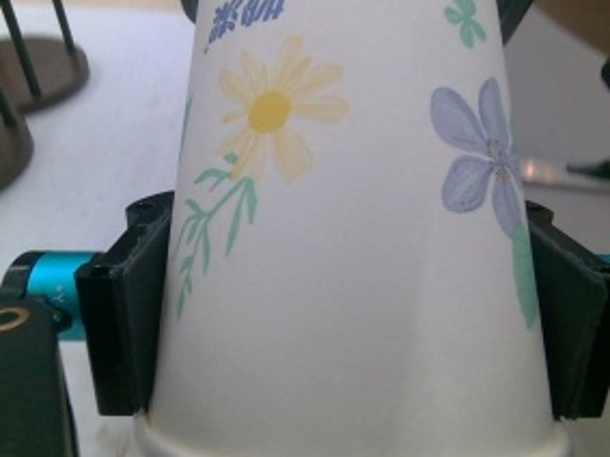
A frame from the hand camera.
Is distance camera to the pale blue flower at (479, 156) smaller than 3 centimetres? (yes/no)
Answer:
No
9.5 centimetres: is the yellow daisy at (270, 113) farther than that from the camera? (yes/no)
Answer:
No
I want to know how far the surface at (507, 253) is from the camera. Reply in plain English.
Answer:
I'd say 6.9 centimetres.
Which is the closer of the two, the surface at (106, 199) or the surface at (600, 320)? Reply in plain English.
Answer:
The surface at (600, 320) sits closer.
what is distance of the surface at (473, 289) to the camera
Reply in plain English.
Answer:
6.4 centimetres.
